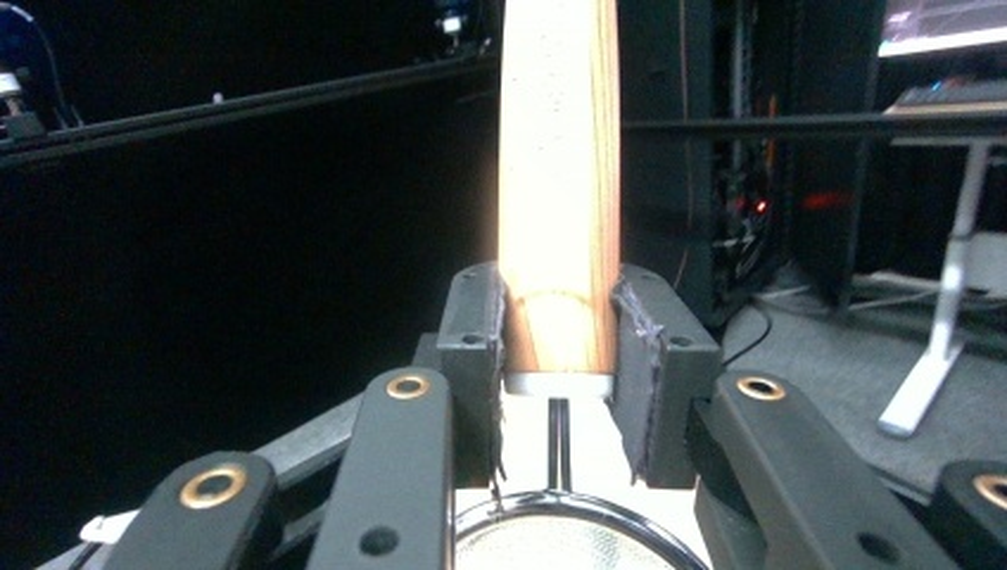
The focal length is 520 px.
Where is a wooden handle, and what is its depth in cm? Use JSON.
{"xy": [561, 48], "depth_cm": 11.2}
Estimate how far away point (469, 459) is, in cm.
8.0
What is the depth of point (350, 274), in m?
1.14
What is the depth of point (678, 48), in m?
1.27
